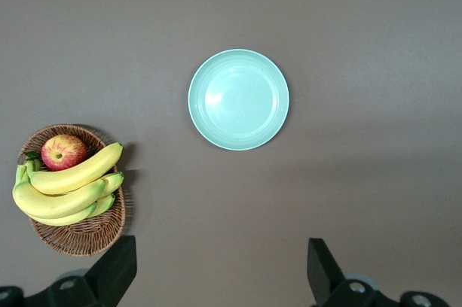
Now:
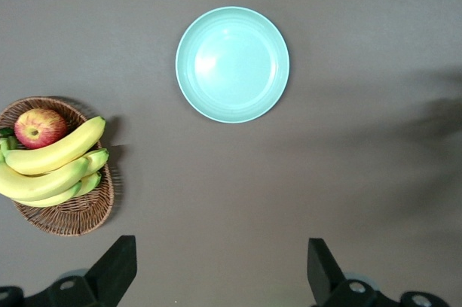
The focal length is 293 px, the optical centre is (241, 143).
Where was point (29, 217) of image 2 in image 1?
[43, 236]
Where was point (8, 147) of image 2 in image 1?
[33, 169]
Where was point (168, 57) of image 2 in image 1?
[181, 91]
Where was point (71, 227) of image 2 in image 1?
[83, 247]
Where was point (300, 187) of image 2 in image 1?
[300, 212]
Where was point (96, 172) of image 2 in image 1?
[111, 194]
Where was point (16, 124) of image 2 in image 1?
[44, 148]
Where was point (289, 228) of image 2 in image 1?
[290, 252]
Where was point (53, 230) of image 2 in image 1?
[65, 250]
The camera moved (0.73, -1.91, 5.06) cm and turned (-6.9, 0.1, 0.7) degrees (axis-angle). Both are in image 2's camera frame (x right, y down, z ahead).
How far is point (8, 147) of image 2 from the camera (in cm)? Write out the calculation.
Same point in image 1: (33, 169)
Lens distortion: small
Corrected for the turn = (33, 169) rotated by (6.9, -0.1, -0.7) degrees = (33, 136)
Disparity in x = 33 - 8 = 25 px
Pixels from centre = 33 - 241 = -208 px
Depth = (focal length * move right - pixels from centre * move ahead) / disparity = (293 * 0.73 - (-208) * 5.06) / 25 = (213.89 - (-1052.48)) / 25 = 1266.37 / 25 = 50.7 cm
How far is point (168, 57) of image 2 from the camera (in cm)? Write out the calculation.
Same point in image 1: (181, 91)
Lens distortion: small
Corrected for the turn = (181, 91) rotated by (6.9, -0.1, -0.7) degrees = (178, 54)
Disparity in x = 178 - 168 = 10 px
Pixels from centre = 178 - 241 = -63 px
Depth = (focal length * move right - pixels from centre * move ahead) / disparity = (293 * 0.73 - (-63) * 5.06) / 10 = (213.89 - (-318.78)) / 10 = 532.67 / 10 = 53.3 cm
